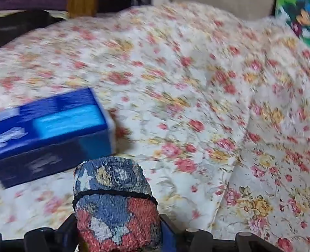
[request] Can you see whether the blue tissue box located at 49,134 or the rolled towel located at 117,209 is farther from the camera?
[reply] The blue tissue box.
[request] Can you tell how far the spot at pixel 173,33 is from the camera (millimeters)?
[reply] Approximately 505 millimeters.
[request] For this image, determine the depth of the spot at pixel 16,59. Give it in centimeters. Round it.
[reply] Approximately 50 centimeters.
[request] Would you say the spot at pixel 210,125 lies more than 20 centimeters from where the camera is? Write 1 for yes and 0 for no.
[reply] 1
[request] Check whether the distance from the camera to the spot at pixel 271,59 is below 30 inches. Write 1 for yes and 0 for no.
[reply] 1
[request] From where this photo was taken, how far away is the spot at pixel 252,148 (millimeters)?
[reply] Approximately 340 millimeters.
